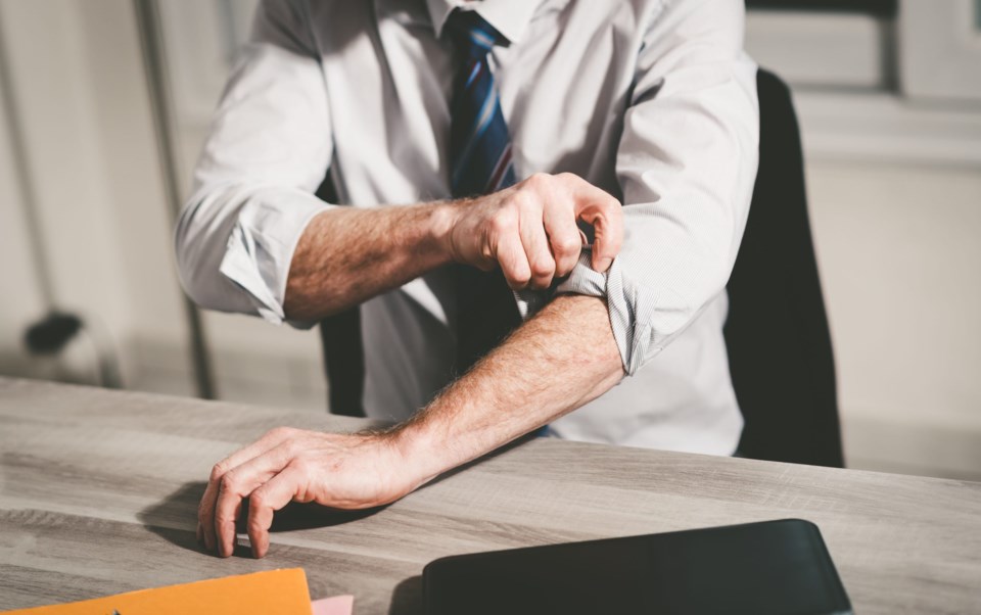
distance camera the blue necktie at pixel (477, 178) Answer: 1.32 meters
The shirt cuff at pixel (269, 249) is how far from the camera? Answer: 1.30 meters
Depth of the point at (633, 81) from the viewer? Answer: 1.32 meters
Between the necktie knot at pixel (472, 34) and the point at (628, 483), which is at greater depth? Answer: the necktie knot at pixel (472, 34)
What's the distance between the shirt cuff at pixel (269, 249) and the blue necktie at pixel (477, 178)? Answer: 0.20 meters
What's the as-the-crow-flies distance from the necktie knot at pixel (472, 34) to the point at (236, 120)? Answer: 0.25 meters
